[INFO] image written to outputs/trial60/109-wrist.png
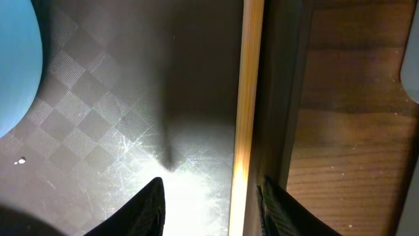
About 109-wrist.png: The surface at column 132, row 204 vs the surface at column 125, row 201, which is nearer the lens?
The surface at column 132, row 204.
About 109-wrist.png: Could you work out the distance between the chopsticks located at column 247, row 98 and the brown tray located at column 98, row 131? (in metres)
About 0.072 m.
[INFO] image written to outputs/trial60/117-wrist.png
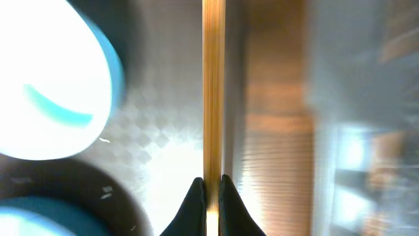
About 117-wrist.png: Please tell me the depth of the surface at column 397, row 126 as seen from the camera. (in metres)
About 0.171 m.
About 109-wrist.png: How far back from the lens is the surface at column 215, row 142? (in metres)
About 0.105 m.
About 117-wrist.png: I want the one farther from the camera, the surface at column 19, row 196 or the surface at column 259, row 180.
The surface at column 19, row 196.
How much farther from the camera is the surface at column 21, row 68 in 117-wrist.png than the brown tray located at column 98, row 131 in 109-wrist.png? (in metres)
0.087 m.
